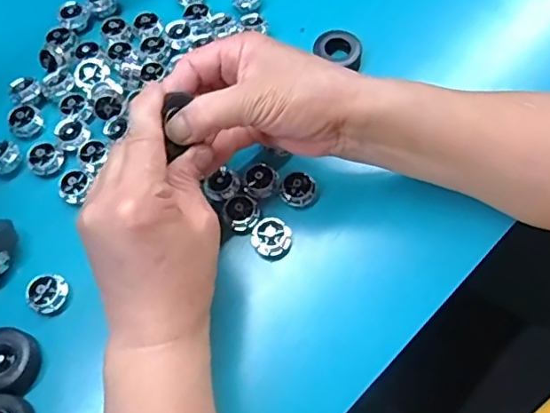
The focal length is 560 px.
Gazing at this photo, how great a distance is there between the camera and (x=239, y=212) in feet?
1.227

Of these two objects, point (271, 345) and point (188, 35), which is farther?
point (188, 35)

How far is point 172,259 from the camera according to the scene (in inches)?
11.12

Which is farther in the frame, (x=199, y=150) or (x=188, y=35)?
(x=188, y=35)

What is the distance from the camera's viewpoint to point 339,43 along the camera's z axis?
0.434 meters

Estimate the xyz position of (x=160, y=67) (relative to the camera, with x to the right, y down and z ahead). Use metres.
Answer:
(-0.089, -0.109, 0.434)

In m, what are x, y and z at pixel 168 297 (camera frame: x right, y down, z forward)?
(-0.054, 0.046, 0.284)

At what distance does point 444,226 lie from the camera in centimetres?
39.9

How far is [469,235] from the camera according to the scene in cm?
39.3

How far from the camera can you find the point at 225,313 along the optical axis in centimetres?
38.4

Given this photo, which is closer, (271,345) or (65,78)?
(271,345)

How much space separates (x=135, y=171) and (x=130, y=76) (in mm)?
176

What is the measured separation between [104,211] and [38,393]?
0.159 m

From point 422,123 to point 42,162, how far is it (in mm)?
268

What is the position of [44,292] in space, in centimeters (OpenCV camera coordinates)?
(-14.7, 5.5, 36.6)

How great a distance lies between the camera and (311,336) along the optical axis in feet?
1.272

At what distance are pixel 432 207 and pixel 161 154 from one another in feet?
0.681

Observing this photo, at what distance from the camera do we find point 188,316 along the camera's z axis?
292 millimetres

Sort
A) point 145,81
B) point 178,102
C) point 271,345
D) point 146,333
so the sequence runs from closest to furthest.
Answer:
point 146,333, point 178,102, point 271,345, point 145,81

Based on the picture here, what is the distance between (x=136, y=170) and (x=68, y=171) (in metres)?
0.150

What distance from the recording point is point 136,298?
282 mm

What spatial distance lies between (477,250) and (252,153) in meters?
0.175

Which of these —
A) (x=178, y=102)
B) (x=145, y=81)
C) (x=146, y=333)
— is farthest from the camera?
(x=145, y=81)
